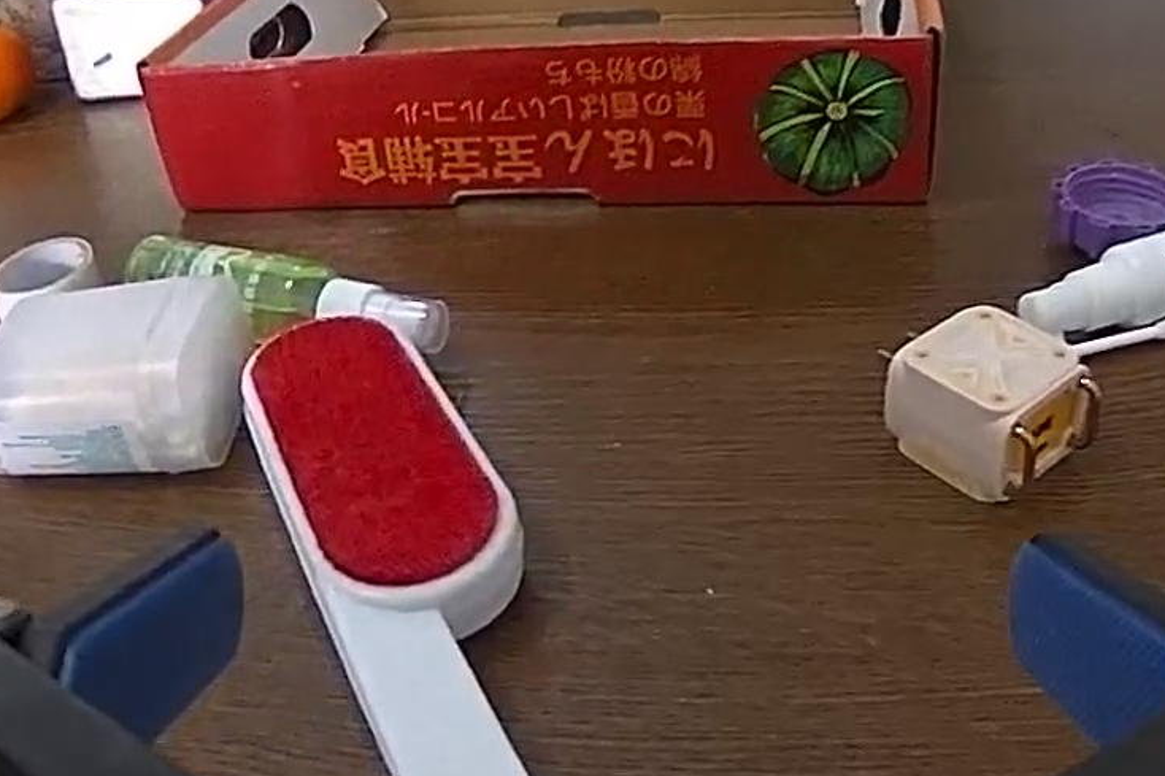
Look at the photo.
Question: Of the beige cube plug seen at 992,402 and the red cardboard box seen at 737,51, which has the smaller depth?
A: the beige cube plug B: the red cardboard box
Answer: A

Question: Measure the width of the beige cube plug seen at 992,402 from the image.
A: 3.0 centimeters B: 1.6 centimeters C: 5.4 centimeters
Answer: C

